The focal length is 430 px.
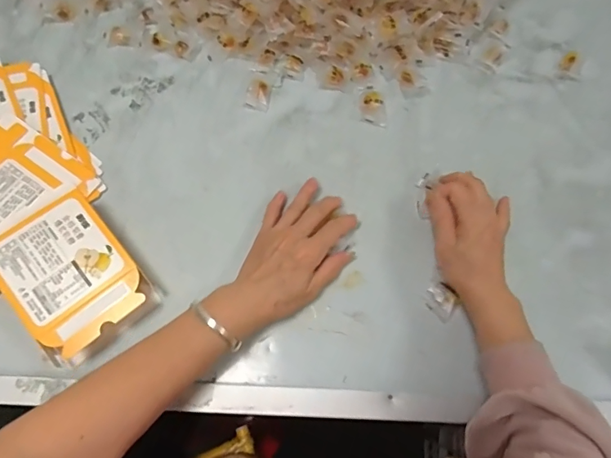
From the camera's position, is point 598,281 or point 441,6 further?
point 441,6

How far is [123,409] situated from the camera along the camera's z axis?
31.0cm

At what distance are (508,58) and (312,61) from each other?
0.24 meters

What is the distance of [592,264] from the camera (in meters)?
0.44

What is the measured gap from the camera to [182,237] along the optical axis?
45.5 cm

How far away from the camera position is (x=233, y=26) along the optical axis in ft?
1.72

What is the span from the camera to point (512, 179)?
46.9 centimetres

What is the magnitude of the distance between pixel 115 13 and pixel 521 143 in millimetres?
538

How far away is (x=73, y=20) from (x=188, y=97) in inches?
7.88

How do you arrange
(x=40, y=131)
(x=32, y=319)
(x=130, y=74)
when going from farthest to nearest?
(x=130, y=74), (x=40, y=131), (x=32, y=319)

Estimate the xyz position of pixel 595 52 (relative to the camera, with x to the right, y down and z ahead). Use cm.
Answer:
(36.2, -22.1, 53.5)

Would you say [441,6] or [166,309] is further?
[441,6]

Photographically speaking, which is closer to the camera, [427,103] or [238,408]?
[238,408]

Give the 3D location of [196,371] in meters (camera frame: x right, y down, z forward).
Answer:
(-0.089, 0.116, 0.350)

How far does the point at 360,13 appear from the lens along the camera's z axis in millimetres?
527

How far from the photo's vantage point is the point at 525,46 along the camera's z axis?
0.53 metres

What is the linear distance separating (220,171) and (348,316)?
21.4 centimetres

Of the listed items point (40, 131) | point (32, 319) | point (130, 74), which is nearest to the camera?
point (32, 319)

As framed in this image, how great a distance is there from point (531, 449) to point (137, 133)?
49.0 cm

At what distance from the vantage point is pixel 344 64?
528 mm

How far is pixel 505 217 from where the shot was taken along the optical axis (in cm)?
45.0

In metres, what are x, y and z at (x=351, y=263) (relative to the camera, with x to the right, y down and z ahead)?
(0.048, 0.036, 0.445)

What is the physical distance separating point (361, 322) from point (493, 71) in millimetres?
347
